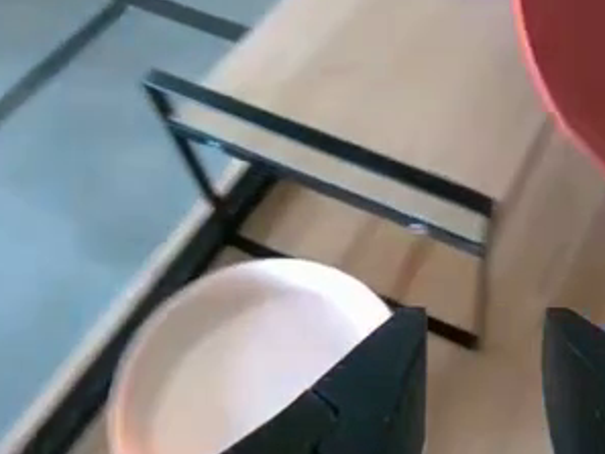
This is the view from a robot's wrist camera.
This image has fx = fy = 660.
**Question:** I need to know: is the spot at <23, 198> nearer the camera than the spot at <459, 328> is?
**Answer:** no

**Question:** Tell me the distance from the viewpoint to the spot at <47, 68>. In meters, please.
**Answer:** Looks like 2.106 metres.

**Question:** Measure the straight-line distance from the spot at <532, 155> to the spot at <551, 15>. In meters, please.
**Answer:** approx 0.082 metres

**Question:** Say which is nearer to the lens: the spot at <361, 194> or the spot at <388, 334>.
**Answer:** The spot at <388, 334> sits closer.

**Question:** The spot at <551, 15> and the spot at <532, 155>: which is further from the camera?
**Answer:** The spot at <532, 155> is deeper.

**Question:** How much is the distance from the spot at <388, 334> to the spot at <47, 68>, in meters?
**Answer:** I'd say 2.199 metres.

